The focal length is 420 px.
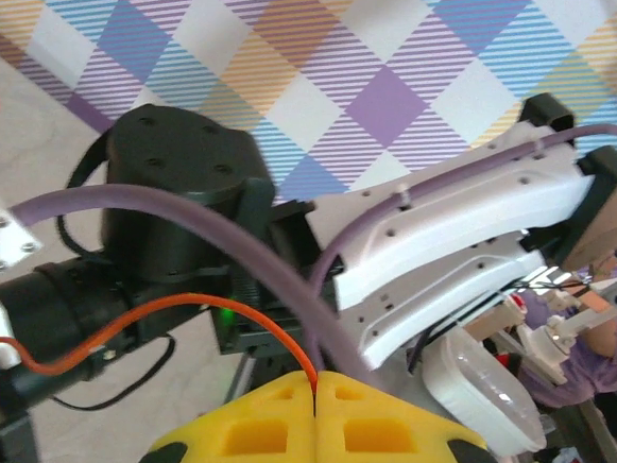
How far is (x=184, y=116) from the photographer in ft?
0.616

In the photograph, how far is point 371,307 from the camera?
37.4 centimetres

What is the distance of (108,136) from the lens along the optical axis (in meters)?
0.165

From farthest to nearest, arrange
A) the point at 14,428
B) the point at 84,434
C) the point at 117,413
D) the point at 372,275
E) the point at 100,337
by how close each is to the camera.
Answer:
the point at 117,413 → the point at 84,434 → the point at 372,275 → the point at 100,337 → the point at 14,428

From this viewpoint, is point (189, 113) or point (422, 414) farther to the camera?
point (189, 113)

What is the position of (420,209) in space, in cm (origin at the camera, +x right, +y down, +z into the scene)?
(6.9, -1.3, 25.9)

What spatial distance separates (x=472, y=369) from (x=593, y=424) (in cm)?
332.7

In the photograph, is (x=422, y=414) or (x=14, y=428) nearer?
(x=422, y=414)

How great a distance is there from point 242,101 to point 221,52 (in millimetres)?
74

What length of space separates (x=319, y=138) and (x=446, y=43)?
22.2 cm

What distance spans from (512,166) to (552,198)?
0.032 m

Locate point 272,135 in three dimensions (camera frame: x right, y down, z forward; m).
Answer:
(-0.057, -0.151, 0.661)

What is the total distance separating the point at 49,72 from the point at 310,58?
42.1cm

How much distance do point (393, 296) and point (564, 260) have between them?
13.6cm

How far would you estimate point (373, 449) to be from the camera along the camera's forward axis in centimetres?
7.2

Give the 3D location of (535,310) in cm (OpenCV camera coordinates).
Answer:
(68.2, 23.8, 123.6)

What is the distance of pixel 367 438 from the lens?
2.81 inches

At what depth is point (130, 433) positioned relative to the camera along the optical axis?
365 millimetres

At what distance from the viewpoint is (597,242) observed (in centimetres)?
30.2

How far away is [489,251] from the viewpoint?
1.119 feet

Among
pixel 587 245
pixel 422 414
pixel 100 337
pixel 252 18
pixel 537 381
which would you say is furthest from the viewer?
pixel 537 381

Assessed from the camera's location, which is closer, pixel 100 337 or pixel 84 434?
pixel 100 337

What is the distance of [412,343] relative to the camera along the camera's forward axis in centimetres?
75.4
